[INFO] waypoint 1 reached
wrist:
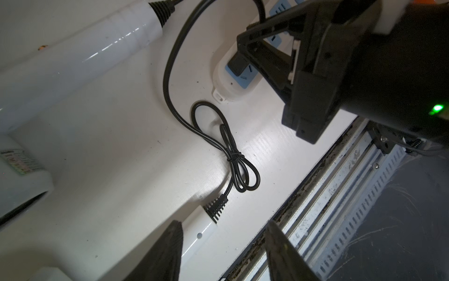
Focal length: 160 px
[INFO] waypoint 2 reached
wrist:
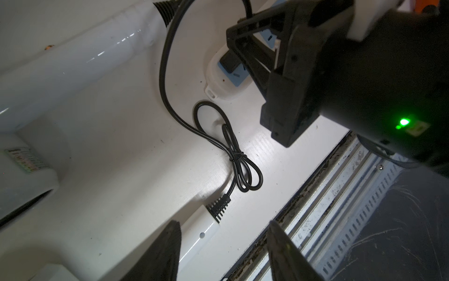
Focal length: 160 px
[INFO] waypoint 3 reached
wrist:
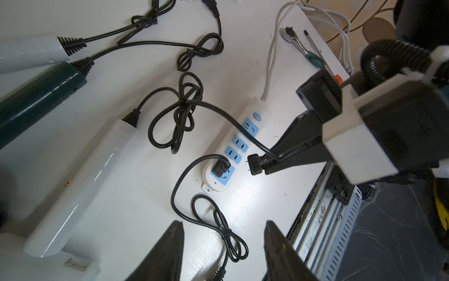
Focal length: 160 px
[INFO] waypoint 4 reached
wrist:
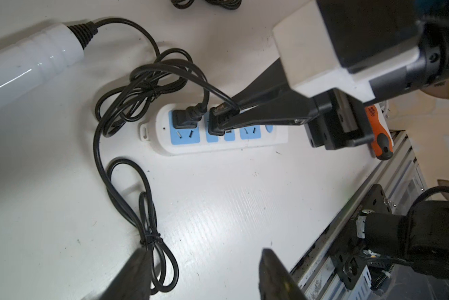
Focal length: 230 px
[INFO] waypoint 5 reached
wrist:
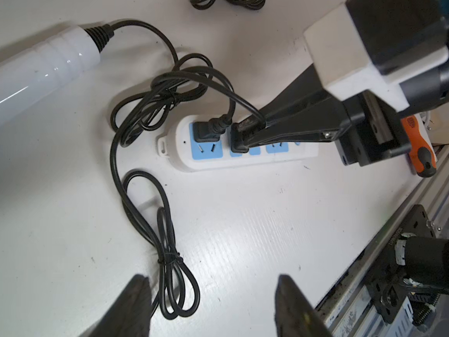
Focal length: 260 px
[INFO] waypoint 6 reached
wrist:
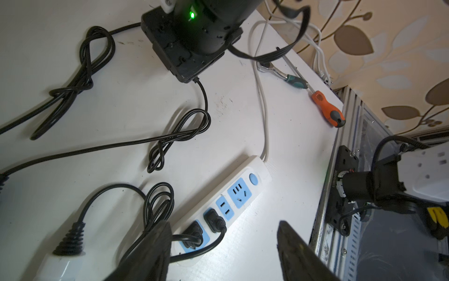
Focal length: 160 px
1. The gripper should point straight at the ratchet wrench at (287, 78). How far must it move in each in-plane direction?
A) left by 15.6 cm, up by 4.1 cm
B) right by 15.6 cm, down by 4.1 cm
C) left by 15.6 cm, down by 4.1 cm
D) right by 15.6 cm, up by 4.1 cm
D
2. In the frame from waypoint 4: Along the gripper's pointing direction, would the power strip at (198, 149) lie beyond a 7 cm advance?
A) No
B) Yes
B
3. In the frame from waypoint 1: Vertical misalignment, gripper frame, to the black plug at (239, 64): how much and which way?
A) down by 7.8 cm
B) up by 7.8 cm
B
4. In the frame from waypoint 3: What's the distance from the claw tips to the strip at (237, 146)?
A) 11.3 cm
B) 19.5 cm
B
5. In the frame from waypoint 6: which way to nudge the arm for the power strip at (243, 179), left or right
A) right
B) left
A
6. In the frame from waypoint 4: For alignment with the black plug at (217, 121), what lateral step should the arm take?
right by 1.2 cm
